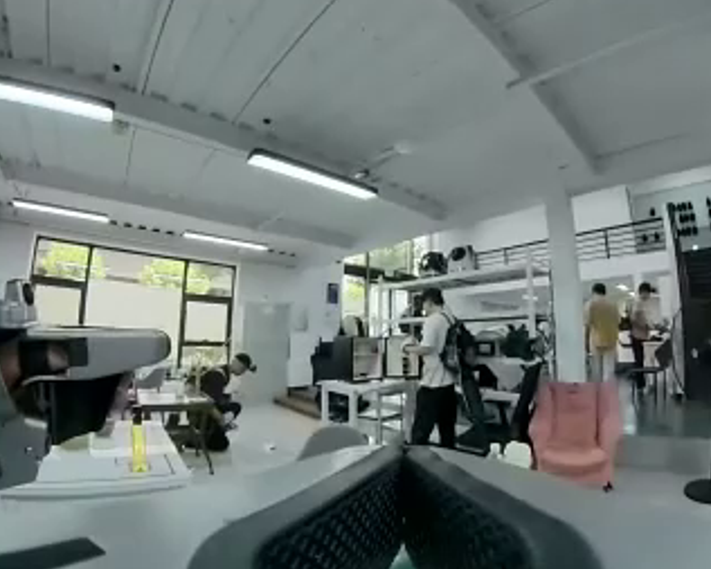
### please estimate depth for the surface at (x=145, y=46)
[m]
I'd say 1.78 m.

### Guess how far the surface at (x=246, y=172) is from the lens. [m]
Approximately 3.56 m.

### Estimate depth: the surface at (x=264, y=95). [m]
2.32 m from the camera.

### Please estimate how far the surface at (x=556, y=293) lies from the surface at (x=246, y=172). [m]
roughly 3.40 m

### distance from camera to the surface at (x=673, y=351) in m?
I'd estimate 3.22 m.

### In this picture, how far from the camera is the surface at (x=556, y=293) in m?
Around 2.87 m.

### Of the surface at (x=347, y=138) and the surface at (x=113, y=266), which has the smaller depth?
The surface at (x=347, y=138) sits closer.

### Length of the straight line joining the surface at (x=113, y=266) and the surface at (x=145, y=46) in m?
My estimate is 5.10 m.

